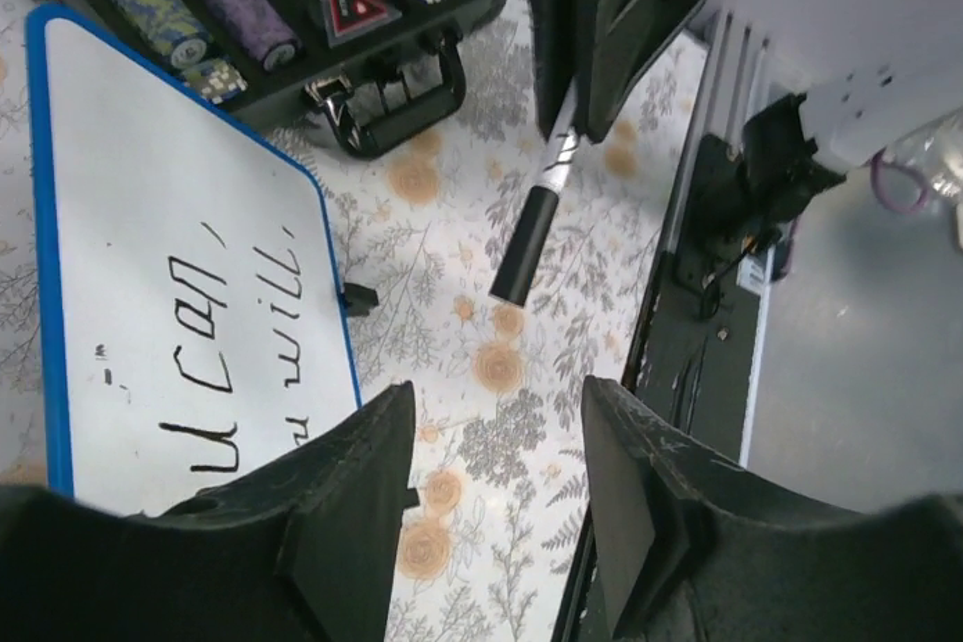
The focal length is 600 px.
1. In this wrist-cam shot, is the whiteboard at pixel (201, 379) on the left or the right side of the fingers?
Left
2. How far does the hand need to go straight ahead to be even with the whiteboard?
7.2cm
